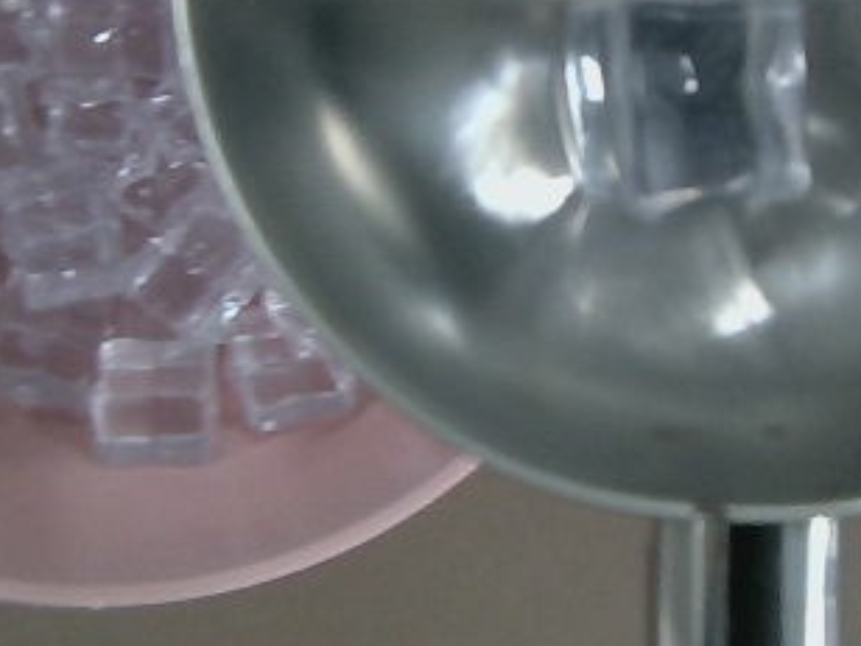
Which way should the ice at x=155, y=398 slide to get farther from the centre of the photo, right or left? Left
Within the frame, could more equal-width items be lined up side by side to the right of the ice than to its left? Yes
